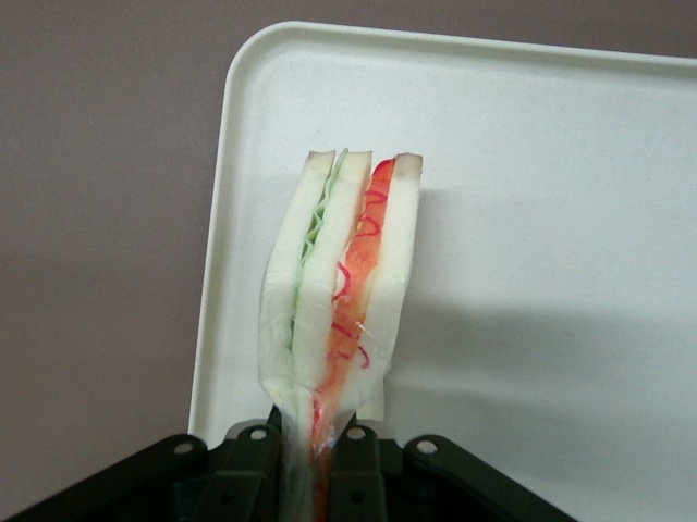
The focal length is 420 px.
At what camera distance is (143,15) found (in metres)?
0.23

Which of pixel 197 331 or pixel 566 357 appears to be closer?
pixel 566 357

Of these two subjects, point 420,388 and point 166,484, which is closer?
point 166,484

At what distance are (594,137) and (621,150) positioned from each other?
0.01 meters

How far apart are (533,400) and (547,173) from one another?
11.6 cm

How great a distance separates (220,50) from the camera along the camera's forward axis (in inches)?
8.83

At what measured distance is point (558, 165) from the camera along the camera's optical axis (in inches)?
8.15

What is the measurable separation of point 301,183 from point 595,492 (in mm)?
215

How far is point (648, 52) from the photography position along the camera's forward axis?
0.20m

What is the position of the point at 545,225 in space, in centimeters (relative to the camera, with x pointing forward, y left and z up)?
(21.0, -9.6, 2.0)

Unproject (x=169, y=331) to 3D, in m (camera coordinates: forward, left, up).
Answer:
(0.241, 0.104, -0.037)

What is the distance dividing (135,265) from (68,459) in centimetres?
12.9

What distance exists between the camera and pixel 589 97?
20.3 centimetres

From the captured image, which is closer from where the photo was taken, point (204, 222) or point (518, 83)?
point (518, 83)

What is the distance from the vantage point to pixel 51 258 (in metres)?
0.25

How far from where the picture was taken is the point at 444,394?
0.726 feet

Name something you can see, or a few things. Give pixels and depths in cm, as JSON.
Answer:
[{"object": "sandwich", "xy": [340, 295], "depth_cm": 15.0}]

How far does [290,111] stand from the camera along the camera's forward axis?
0.22 metres
